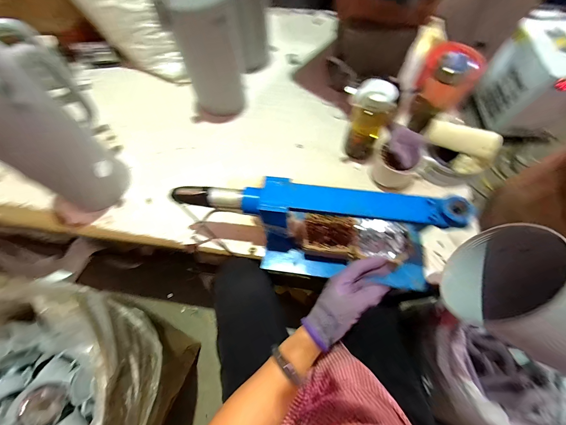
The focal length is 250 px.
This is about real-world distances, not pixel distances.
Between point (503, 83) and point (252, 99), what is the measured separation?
156.1 cm

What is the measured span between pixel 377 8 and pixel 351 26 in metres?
0.113

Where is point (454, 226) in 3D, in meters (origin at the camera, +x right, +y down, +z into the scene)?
(0.279, 0.023, 0.402)

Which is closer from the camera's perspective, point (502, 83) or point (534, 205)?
point (534, 205)

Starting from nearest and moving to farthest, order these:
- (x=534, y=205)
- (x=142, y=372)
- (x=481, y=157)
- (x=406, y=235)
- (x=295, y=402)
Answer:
(x=295, y=402)
(x=406, y=235)
(x=481, y=157)
(x=142, y=372)
(x=534, y=205)

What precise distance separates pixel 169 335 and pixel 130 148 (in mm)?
646

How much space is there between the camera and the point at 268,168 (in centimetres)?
69.4

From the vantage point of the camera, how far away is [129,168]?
66.4 centimetres

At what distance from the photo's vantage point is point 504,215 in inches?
40.48

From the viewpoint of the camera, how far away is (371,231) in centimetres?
54.1

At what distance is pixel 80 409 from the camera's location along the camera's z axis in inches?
25.73

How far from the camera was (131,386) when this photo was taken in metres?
0.612

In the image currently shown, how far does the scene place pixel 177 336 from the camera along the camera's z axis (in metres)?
0.923

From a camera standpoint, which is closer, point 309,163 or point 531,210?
point 309,163

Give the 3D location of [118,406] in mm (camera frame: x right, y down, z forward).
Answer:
(-378, 445, 567)

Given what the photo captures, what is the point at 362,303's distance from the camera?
14.24 inches

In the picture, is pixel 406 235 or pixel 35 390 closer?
pixel 406 235

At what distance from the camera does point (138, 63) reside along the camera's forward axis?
83.1cm

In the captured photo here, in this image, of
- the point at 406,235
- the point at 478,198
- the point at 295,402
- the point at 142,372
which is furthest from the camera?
the point at 478,198

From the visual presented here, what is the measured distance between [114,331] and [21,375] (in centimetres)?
45.0

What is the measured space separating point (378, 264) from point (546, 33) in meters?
1.623

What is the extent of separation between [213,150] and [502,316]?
797mm

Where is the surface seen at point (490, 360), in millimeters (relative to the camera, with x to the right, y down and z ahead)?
(577, 411, 686)
